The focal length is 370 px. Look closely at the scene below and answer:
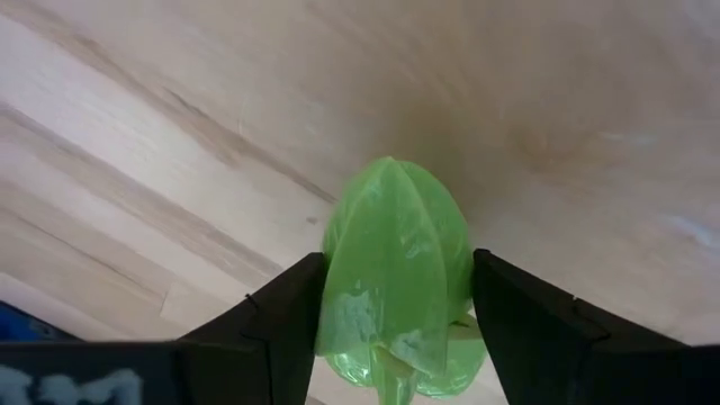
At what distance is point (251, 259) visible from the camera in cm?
15.6

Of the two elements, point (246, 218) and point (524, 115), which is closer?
point (524, 115)

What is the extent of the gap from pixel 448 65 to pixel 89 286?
8.92 inches

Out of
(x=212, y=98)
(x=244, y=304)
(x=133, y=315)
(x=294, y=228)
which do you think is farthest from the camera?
(x=133, y=315)

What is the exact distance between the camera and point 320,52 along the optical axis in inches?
3.82

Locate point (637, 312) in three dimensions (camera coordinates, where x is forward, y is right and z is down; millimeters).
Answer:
(125, 96, 37)

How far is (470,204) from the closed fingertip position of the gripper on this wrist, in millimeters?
31

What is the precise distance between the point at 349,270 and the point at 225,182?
0.222 feet

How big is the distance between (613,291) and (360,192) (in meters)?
0.10

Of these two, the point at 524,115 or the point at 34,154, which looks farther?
the point at 34,154

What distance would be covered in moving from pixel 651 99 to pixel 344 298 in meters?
0.09

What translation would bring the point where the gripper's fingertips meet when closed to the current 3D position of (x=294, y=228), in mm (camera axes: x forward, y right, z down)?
(30, -36, -9)

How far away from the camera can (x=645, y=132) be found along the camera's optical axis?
0.09 metres

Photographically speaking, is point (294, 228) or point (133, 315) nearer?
point (294, 228)

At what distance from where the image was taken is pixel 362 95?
0.333 feet

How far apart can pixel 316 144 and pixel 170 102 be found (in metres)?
0.05

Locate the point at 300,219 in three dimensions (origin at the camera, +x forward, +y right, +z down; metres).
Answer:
(0.135, -0.022, 0.006)

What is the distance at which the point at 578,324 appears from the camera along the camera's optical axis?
0.203 ft

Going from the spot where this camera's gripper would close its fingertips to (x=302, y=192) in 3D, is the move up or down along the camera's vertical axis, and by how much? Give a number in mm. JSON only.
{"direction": "up", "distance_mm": 23}

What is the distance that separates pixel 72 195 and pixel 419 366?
0.539ft

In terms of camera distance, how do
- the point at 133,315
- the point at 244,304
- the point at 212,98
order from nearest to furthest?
the point at 244,304
the point at 212,98
the point at 133,315

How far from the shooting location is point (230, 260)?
16.0 centimetres

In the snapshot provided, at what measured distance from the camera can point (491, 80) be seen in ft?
0.30

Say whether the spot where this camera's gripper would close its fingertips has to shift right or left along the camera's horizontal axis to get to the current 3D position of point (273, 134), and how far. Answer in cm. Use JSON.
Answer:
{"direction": "left", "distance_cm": 3.8}

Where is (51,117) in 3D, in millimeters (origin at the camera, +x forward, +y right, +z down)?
(135, -116, -32)

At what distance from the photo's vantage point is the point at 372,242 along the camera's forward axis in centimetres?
9.1

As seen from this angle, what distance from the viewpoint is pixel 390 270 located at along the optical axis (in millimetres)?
90
